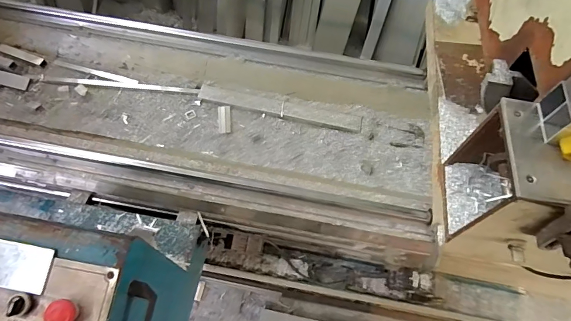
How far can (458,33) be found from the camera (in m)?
1.026

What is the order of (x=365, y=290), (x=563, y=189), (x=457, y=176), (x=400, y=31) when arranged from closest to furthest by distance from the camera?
(x=563, y=189) → (x=457, y=176) → (x=365, y=290) → (x=400, y=31)

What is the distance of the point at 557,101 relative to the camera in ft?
1.880

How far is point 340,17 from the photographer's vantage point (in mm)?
1642

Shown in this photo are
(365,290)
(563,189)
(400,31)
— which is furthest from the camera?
(400,31)

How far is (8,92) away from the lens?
3.664ft

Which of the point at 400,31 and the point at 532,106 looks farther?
the point at 400,31

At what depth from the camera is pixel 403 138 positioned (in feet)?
3.644

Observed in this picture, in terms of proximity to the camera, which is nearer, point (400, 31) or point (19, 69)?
point (19, 69)

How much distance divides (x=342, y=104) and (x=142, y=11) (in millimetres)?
1367

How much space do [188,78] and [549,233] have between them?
1005 millimetres

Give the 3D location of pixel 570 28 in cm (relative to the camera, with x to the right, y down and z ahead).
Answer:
(44.7, -20.8, 55.8)

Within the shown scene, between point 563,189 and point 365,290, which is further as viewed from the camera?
point 365,290

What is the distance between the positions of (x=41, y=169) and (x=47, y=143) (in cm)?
8.2

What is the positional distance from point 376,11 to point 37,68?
52.93 inches

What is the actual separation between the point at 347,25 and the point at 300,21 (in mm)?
259

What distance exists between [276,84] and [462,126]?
0.557 meters

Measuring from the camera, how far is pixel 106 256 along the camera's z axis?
21.27 inches

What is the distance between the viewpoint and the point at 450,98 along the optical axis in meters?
0.922

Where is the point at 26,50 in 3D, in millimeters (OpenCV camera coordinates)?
(-839, -359, 1185)

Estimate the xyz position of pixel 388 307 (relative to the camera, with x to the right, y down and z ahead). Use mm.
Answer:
(361, 510, 1343)

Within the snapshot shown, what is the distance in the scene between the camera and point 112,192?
3.256 feet

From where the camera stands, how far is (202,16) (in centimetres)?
190.9
